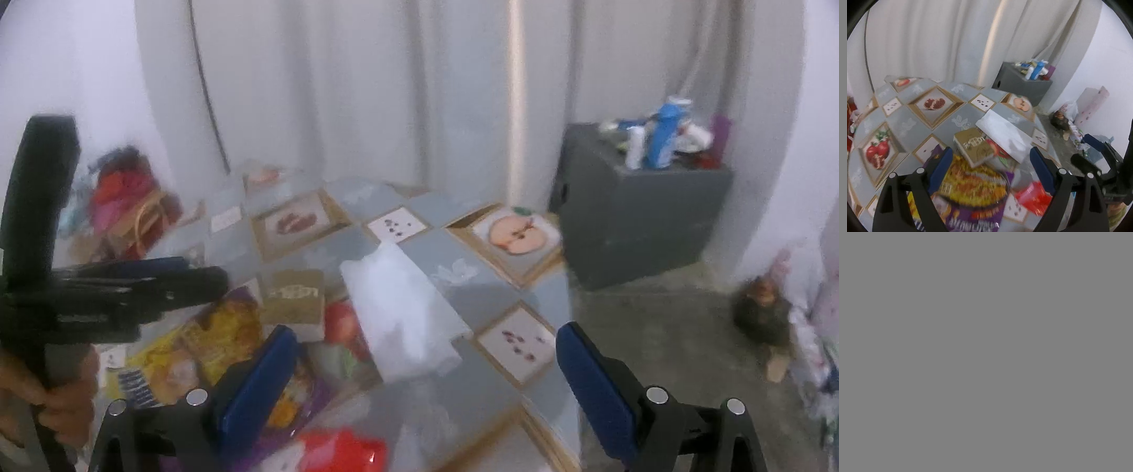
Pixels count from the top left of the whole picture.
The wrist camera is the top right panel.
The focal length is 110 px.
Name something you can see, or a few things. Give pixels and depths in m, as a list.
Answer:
- small golden cardboard box (975, 146): 0.198 m
- white crumpled paper (1004, 135): 0.273 m

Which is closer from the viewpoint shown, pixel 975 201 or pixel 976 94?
pixel 975 201

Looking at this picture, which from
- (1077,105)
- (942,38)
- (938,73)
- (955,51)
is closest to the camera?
(942,38)

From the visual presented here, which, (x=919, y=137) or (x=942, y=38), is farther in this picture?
(x=942, y=38)

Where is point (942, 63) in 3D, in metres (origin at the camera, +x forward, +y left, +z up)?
(0.773, 0.396, 0.474)

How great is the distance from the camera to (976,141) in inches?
8.18

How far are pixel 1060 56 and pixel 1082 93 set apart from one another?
25.15 inches

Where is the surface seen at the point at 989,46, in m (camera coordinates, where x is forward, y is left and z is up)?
(0.719, 0.003, 0.580)

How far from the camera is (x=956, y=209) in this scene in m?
0.134

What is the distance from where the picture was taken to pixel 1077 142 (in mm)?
1001

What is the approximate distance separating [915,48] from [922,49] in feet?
0.187

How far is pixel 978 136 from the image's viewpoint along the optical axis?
0.718 ft

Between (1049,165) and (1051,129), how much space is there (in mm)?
1184

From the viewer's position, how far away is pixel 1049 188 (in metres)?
0.063

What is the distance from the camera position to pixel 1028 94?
91.6 cm

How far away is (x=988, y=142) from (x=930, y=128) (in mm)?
141

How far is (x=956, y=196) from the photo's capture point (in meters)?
0.149

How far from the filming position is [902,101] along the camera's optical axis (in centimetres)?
24.9
